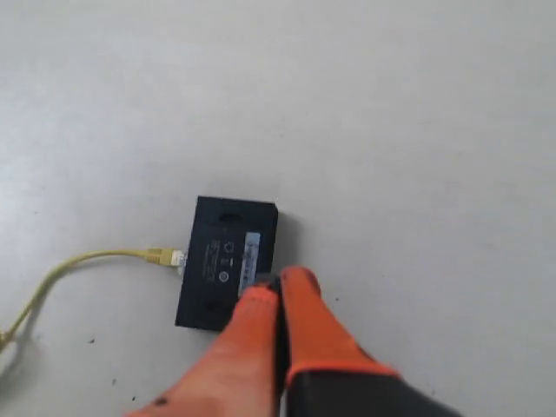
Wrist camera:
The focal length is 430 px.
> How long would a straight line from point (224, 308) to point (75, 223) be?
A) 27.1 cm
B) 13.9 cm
B
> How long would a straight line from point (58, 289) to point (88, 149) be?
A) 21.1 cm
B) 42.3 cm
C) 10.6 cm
C
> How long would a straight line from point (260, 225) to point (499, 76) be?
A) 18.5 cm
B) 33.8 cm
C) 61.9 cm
A
